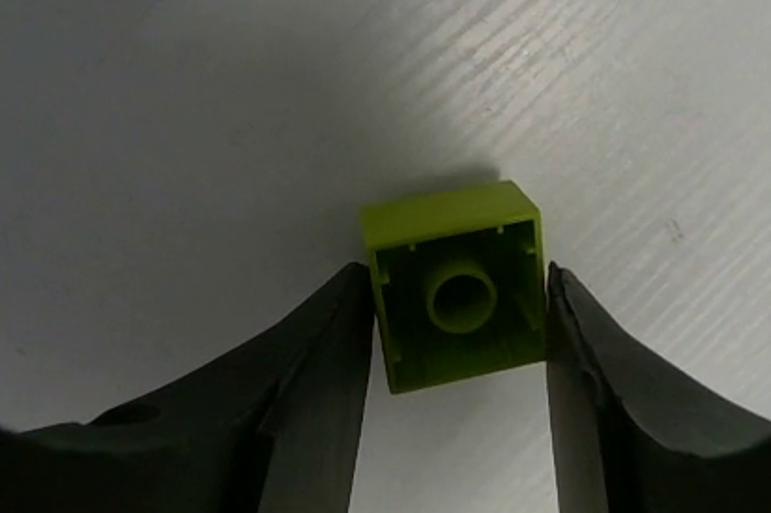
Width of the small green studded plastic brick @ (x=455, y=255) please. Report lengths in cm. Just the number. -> 3
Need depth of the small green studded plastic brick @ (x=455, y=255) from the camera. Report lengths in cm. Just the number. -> 14
